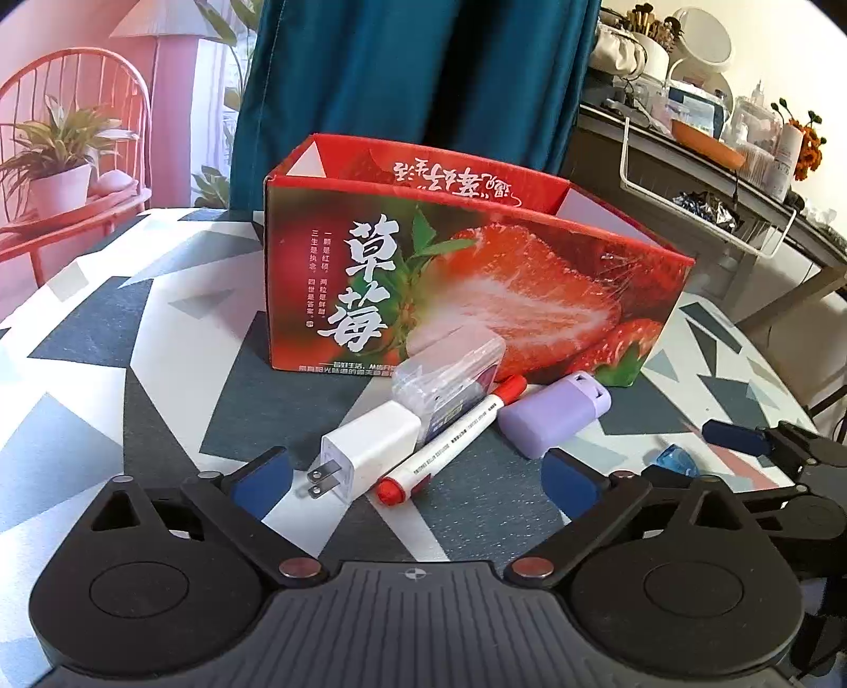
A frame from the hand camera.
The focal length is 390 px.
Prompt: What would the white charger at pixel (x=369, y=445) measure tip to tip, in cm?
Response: 6.5 cm

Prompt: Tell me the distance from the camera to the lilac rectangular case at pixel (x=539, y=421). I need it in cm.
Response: 23.3 cm

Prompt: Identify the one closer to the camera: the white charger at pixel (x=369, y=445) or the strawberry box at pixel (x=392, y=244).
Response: the white charger

